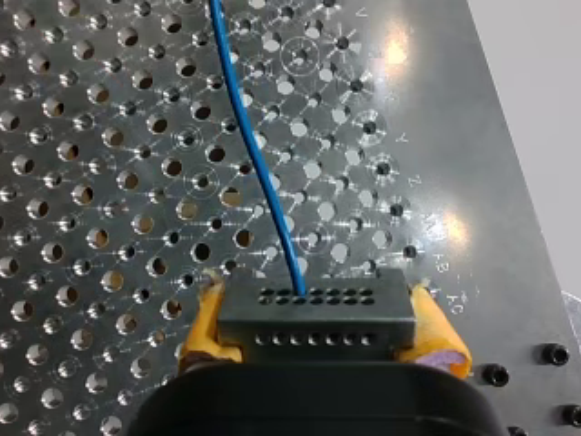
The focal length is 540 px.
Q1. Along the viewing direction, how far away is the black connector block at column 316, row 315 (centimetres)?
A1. 11.6

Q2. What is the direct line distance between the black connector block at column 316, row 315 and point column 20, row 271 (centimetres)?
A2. 17.5

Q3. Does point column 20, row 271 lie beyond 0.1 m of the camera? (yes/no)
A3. yes

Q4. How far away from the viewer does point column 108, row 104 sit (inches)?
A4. 9.7

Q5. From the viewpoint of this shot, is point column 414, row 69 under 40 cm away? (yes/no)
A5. yes

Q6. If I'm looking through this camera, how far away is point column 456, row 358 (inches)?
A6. 4.5

